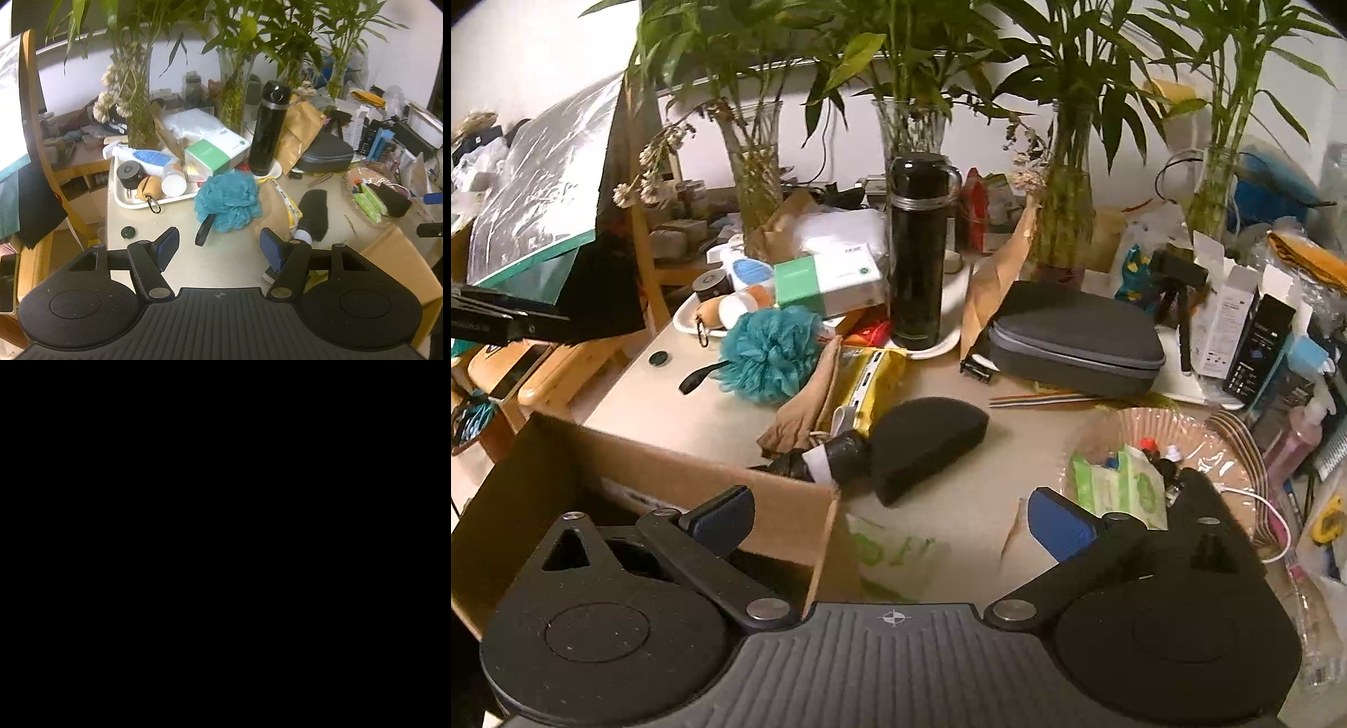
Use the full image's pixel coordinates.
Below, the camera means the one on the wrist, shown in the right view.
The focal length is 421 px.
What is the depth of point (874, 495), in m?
0.386
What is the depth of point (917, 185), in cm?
38.8
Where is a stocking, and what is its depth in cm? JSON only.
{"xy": [809, 404], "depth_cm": 39.7}
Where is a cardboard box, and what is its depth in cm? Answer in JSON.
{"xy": [636, 476], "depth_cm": 23.6}
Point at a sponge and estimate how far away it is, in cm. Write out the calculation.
Location: (925, 443)
Endpoints: (898, 405), (941, 469)
Span in the image = sqrt((941 - 898)^2 + (469 - 405)^2) = 77 px
Actual span ≈ 7.4 cm
Depth = focal length * actual span / span in the image = 421 * 7.4 / 77 = 40.5 cm
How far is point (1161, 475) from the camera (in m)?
0.344
